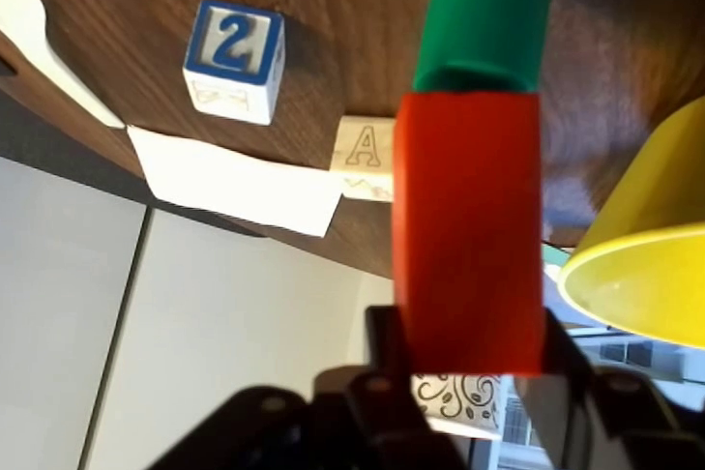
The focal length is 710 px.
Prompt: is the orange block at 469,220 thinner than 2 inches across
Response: yep

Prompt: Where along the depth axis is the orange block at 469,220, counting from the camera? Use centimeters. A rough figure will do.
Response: around 15 centimeters

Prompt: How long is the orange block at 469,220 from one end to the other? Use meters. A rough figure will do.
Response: around 0.06 meters

